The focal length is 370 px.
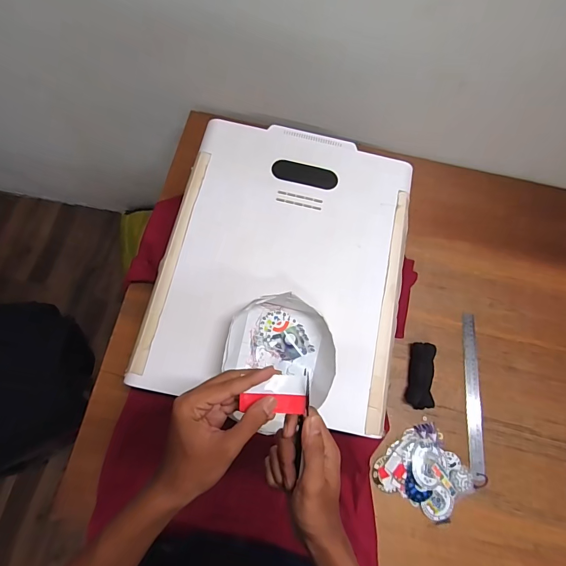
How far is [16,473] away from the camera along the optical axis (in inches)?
51.20

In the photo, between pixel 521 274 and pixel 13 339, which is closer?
pixel 521 274

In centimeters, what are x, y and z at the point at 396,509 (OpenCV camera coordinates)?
(21.1, 42.1, 67.7)

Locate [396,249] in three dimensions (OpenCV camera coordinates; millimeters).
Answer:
(200, -60, 645)

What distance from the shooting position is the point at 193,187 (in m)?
0.654

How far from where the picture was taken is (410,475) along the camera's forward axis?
0.684 meters

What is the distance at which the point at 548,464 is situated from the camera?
2.361ft

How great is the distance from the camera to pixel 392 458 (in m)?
0.697

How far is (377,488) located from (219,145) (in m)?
0.708

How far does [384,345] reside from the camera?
59.6 centimetres

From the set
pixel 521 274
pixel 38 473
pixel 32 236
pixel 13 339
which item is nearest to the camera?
pixel 521 274

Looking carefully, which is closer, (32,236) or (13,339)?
(13,339)

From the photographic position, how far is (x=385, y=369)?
0.587 meters

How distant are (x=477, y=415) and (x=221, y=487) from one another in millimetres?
519

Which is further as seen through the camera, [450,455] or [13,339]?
[13,339]

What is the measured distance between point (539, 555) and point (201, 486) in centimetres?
71.6

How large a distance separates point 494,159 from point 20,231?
1.886m

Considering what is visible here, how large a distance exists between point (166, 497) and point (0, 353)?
0.924 meters

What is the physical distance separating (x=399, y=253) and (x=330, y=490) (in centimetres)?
41.6

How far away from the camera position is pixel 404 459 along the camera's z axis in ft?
2.268

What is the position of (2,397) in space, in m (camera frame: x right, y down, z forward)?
(-0.769, 0.314, 1.002)

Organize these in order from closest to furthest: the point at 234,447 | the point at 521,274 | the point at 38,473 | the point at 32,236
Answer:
the point at 234,447 < the point at 521,274 < the point at 38,473 < the point at 32,236

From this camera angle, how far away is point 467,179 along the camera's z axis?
96.4cm
